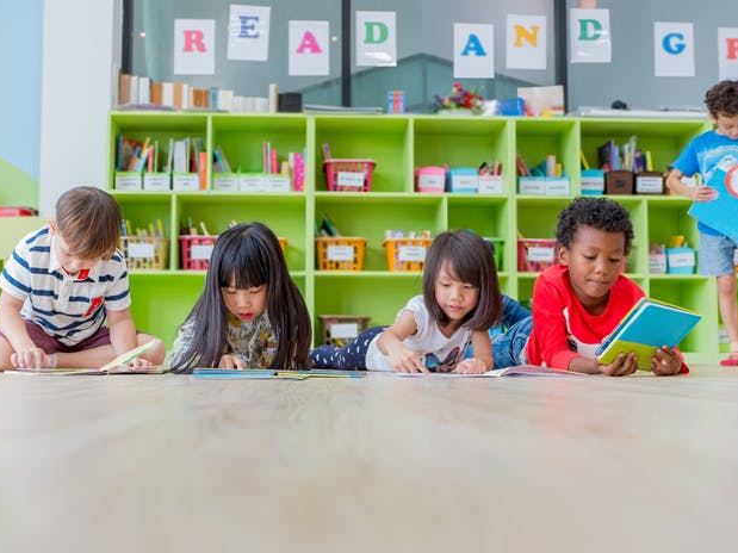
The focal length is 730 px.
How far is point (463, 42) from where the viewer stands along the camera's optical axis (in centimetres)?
365

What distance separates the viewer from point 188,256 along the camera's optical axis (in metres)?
3.18

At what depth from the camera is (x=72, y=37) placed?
10.7 feet

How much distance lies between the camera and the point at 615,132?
11.6ft

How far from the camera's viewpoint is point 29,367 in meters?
1.30

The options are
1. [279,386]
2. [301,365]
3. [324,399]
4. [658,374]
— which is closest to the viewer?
[324,399]

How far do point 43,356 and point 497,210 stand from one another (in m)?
2.51

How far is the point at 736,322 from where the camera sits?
2.54 meters

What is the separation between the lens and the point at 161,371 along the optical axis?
117 centimetres

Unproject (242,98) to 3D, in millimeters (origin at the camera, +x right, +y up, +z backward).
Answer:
(-588, 829, -3378)

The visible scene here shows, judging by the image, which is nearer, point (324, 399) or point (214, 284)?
point (324, 399)

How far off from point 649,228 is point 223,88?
7.15ft

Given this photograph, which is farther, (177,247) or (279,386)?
(177,247)

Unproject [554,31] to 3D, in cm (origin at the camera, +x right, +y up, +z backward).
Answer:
(93, 123, -369)

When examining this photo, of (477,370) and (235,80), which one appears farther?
(235,80)

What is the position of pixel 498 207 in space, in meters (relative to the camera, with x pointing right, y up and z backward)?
(0.61, 0.32, -3.48)

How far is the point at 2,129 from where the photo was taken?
134 inches

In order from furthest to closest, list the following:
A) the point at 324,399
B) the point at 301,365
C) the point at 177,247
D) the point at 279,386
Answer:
the point at 177,247
the point at 301,365
the point at 279,386
the point at 324,399

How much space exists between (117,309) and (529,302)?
204 cm

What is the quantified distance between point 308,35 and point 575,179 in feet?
4.76

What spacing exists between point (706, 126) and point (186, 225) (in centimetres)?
244

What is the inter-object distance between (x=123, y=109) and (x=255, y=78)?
674 mm

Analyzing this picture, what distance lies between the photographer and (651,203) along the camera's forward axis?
3.50 meters
